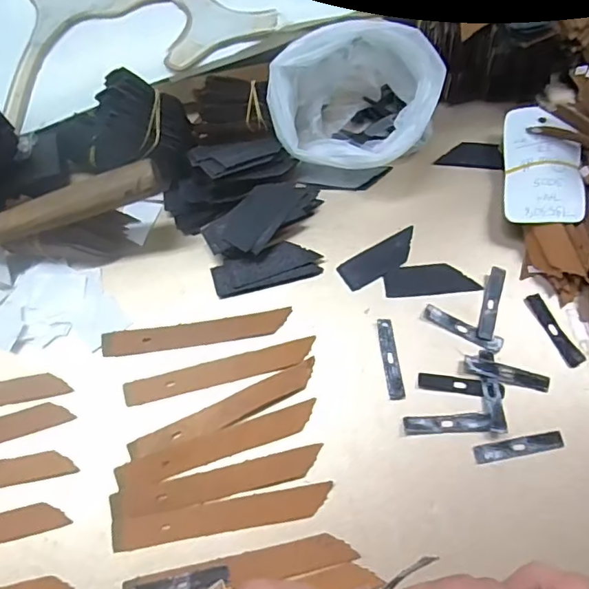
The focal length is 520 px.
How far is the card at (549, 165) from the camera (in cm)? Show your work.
Edges: (537, 106), (537, 224)
True size ≈ 8.6 cm
Size in the image = 224 - 106 = 118 px
Depth = focal length * true size / size in the image = 520 * 8.6 / 118 = 37.9 cm
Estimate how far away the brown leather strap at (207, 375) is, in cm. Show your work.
Edges: (124, 396), (310, 349)
True size ≈ 12.6 cm
Size in the image = sqrt((310 - 124)^2 + (396 - 349)^2) = 192 px
Depth = focal length * true size / size in the image = 520 * 12.6 / 192 = 34.1 cm
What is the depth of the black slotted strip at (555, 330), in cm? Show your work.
Edges: (527, 296), (579, 365)
True size ≈ 5.7 cm
Size in the image = sqrt((579 - 527)^2 + (365 - 296)^2) = 86 px
Depth = focal length * true size / size in the image = 520 * 5.7 / 86 = 34.5 cm
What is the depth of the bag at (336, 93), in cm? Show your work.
Edges: (267, 85), (444, 84)
True size ≈ 13.3 cm
Size in the image = sqrt((444 - 267)^2 + (85 - 84)^2) = 177 px
Depth = focal length * true size / size in the image = 520 * 13.3 / 177 = 39.1 cm
